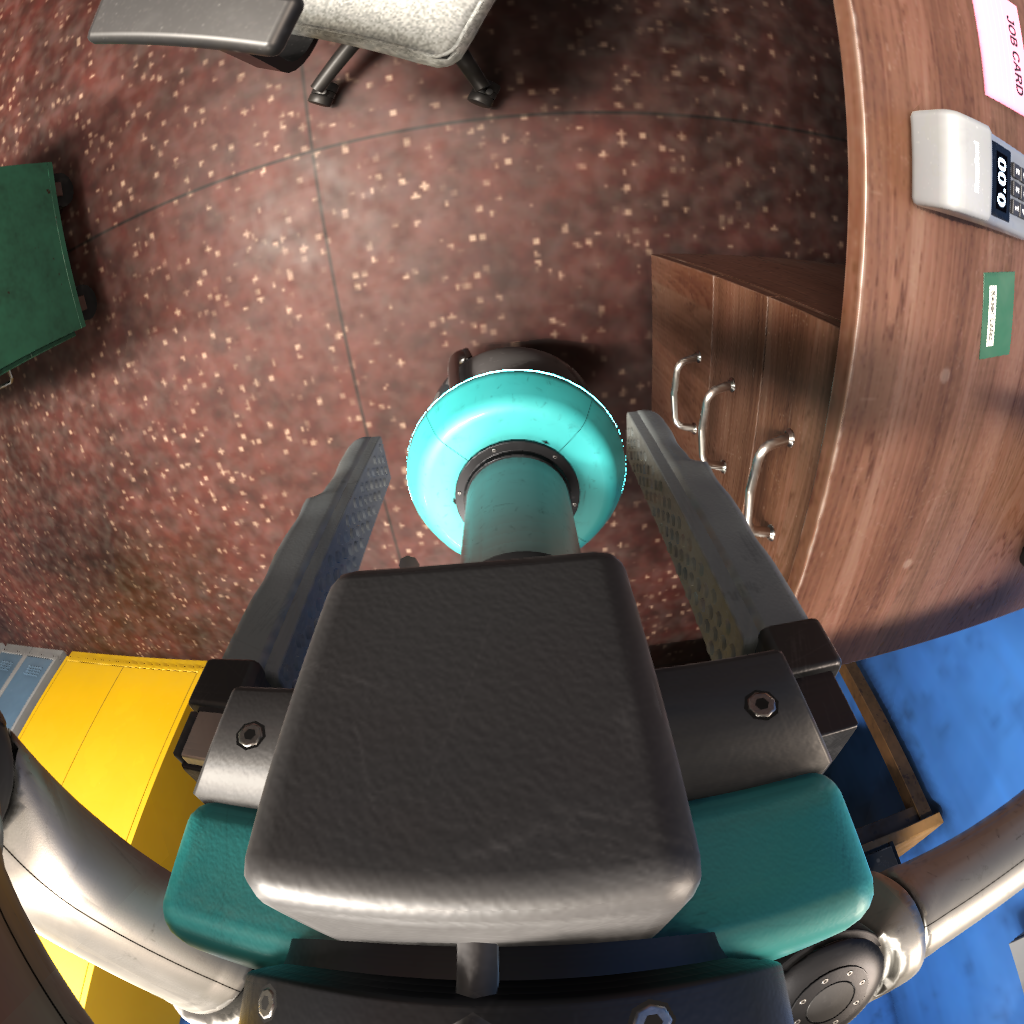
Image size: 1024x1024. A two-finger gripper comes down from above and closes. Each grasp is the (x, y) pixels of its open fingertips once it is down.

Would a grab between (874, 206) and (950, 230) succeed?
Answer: No

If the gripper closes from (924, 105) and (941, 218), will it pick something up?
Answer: Yes

